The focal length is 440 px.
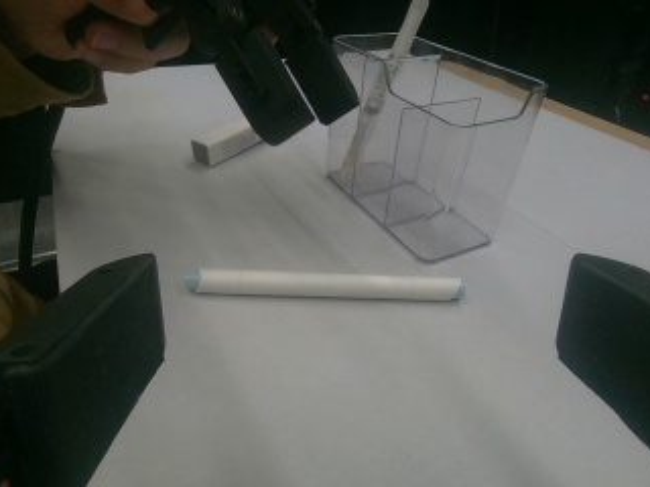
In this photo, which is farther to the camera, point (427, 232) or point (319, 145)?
point (319, 145)

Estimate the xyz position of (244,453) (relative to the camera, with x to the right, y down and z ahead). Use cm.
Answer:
(-3.0, 7.9, 16.5)

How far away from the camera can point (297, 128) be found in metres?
0.184

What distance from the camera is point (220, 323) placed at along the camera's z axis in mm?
216

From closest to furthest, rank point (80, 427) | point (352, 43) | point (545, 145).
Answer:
point (80, 427) < point (352, 43) < point (545, 145)

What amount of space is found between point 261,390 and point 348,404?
3.7 centimetres

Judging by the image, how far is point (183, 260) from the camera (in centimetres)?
25.3

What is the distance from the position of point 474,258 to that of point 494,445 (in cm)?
12.4

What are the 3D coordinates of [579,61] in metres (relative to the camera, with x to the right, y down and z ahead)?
(0.875, -0.626, 1.532)

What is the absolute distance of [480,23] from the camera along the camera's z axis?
147.9cm

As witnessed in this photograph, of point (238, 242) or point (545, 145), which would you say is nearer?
point (238, 242)

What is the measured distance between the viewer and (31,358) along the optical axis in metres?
0.054

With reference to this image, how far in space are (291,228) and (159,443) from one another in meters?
0.154

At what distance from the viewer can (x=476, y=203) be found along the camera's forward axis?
25.7 centimetres

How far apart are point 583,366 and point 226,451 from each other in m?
0.131

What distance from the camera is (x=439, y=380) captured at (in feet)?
0.652

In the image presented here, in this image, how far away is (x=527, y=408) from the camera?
19.0cm

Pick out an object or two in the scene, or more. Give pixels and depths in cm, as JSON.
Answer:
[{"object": "stick", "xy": [326, 283], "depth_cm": 23.3}, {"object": "small white block", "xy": [226, 143], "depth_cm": 35.1}, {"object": "box", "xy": [431, 143], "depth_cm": 22.7}]
